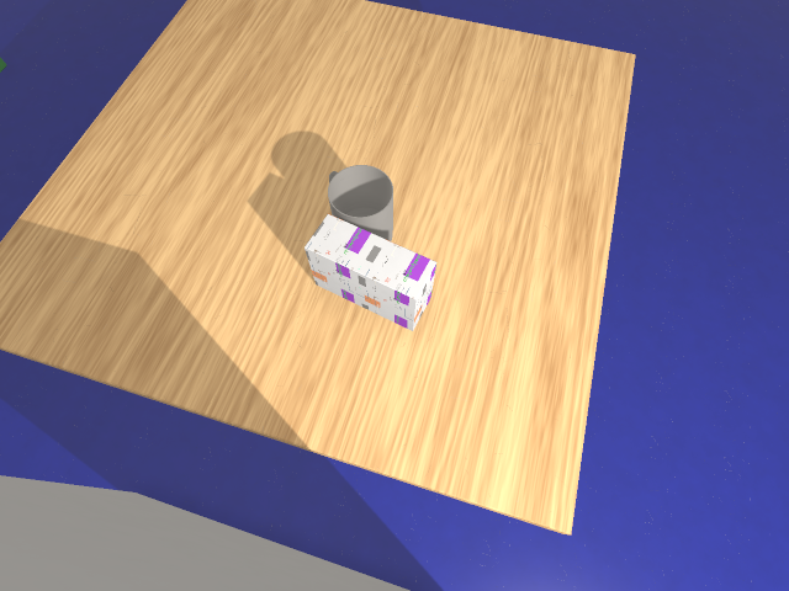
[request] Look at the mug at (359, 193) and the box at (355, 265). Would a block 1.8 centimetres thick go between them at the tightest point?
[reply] No
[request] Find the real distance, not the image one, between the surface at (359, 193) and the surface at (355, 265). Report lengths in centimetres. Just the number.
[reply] 16.8
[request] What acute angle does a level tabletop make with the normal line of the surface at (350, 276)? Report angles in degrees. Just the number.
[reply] 1
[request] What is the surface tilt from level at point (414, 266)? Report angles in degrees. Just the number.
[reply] 0
